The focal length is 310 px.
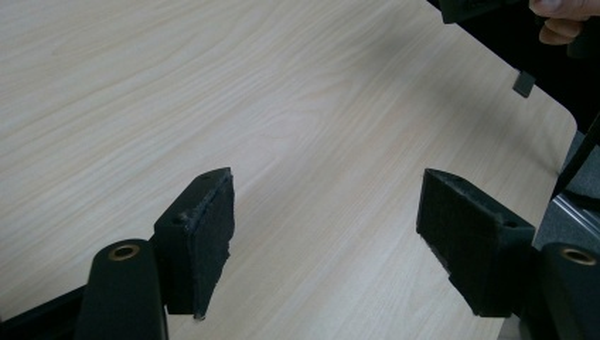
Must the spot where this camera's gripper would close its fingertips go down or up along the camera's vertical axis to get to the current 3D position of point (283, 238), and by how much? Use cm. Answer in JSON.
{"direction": "down", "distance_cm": 4.5}

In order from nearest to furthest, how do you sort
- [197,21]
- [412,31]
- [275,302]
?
1. [275,302]
2. [197,21]
3. [412,31]

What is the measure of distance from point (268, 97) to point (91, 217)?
170 millimetres

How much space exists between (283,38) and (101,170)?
0.705 ft

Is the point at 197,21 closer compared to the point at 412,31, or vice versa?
the point at 197,21

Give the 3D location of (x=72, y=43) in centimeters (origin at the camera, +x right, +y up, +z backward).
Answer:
(-19.5, 10.9, -26.1)

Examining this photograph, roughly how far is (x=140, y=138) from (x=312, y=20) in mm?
228

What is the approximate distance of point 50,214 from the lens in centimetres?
20.3

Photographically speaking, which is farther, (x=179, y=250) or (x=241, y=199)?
(x=241, y=199)

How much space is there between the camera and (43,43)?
10.01 inches

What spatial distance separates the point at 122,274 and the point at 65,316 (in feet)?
0.05

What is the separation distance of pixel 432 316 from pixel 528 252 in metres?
0.20

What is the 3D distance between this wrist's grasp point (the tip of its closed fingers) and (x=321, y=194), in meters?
0.15

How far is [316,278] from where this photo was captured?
22.8 cm

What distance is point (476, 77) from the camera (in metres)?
0.38

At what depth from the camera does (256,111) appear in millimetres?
277

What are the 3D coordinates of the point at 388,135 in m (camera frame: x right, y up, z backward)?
(0.087, 0.034, -0.303)

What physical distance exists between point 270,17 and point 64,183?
251 mm

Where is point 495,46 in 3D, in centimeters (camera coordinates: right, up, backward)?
(28.5, 18.0, -44.3)

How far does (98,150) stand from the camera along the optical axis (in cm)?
22.8

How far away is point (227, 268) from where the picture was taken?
0.709ft

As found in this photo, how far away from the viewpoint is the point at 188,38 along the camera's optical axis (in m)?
0.29

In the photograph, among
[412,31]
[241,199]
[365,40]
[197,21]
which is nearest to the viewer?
[241,199]

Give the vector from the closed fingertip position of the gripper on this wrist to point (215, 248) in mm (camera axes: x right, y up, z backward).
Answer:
(-32, -14, 31)

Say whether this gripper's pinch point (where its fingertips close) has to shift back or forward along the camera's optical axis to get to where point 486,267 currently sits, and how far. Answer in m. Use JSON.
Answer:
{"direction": "back", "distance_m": 0.043}

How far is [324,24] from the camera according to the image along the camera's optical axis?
350 millimetres
